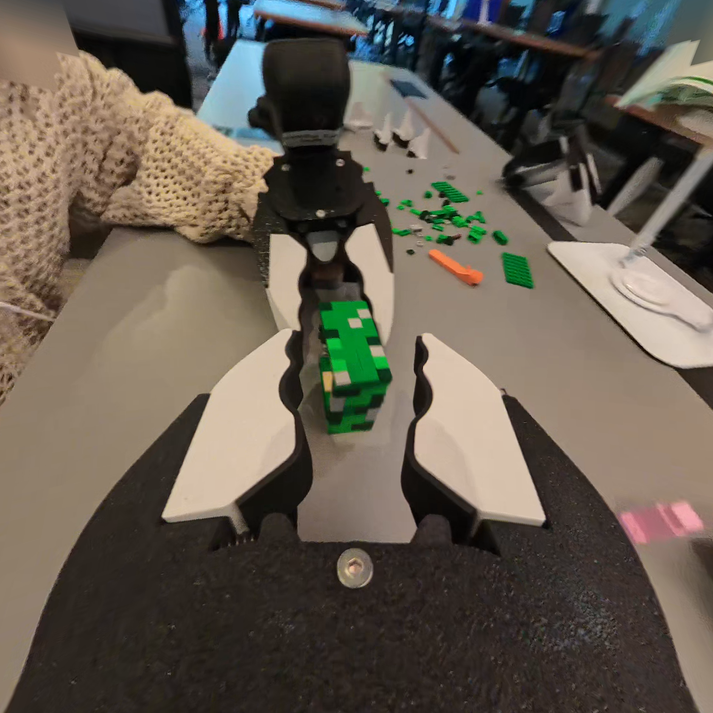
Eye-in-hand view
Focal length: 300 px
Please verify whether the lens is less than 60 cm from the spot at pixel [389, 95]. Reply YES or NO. NO
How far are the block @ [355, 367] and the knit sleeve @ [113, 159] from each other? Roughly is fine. Approximately 35 cm
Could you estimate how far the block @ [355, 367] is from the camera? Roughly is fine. Approximately 17 cm
